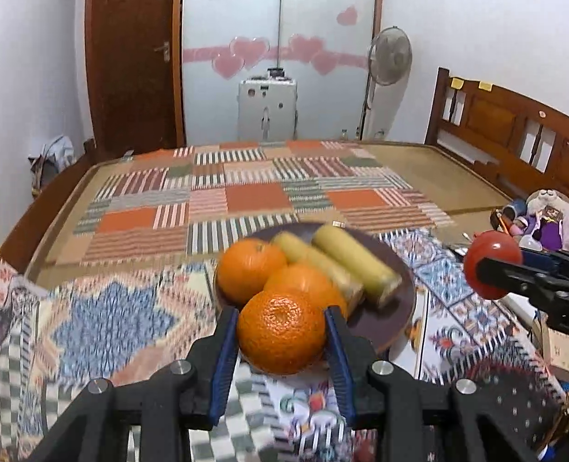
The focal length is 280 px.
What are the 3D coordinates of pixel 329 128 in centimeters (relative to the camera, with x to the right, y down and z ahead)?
(36.3, -84.0, 218.9)

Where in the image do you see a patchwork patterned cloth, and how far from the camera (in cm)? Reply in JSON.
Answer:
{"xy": [112, 327], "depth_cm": 22.9}

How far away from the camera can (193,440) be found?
0.15 metres

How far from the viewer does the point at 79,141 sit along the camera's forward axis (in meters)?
2.01

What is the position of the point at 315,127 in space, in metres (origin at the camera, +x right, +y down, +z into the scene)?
(0.247, -0.829, 2.163)

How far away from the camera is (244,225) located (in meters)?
0.71

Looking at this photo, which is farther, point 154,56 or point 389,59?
point 154,56

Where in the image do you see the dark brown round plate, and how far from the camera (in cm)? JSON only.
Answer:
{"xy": [402, 314], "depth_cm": 23.0}

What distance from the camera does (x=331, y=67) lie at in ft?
6.26

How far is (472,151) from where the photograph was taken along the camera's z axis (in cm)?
127.2

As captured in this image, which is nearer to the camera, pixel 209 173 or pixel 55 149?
pixel 209 173

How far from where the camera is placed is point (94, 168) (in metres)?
1.04

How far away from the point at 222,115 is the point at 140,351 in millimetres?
2005

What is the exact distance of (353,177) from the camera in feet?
3.30

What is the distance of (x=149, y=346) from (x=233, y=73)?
2015 millimetres

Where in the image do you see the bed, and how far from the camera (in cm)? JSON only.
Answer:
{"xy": [264, 193], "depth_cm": 86.3}

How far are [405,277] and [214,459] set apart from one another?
0.780 feet

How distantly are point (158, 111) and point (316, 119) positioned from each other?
143.3cm

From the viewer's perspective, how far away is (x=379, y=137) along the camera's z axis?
2122 millimetres

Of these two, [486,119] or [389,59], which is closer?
[486,119]
